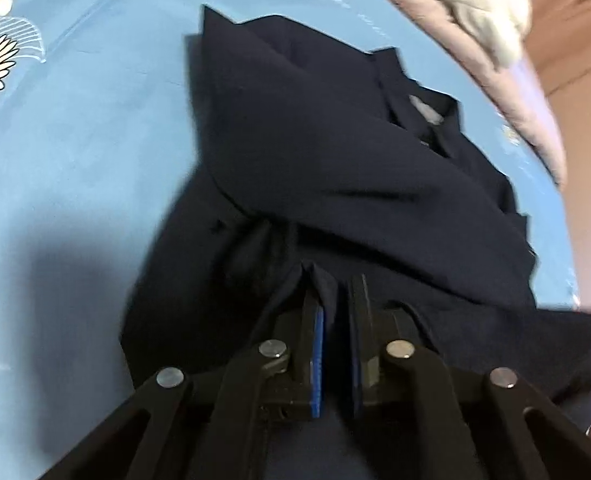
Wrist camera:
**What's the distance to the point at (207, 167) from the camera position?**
About 167 millimeters from the camera.

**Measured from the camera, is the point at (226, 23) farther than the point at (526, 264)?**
nope

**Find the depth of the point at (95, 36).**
Approximately 170 millimeters.

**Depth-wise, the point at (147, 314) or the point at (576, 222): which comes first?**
It looks like the point at (147, 314) is nearer.

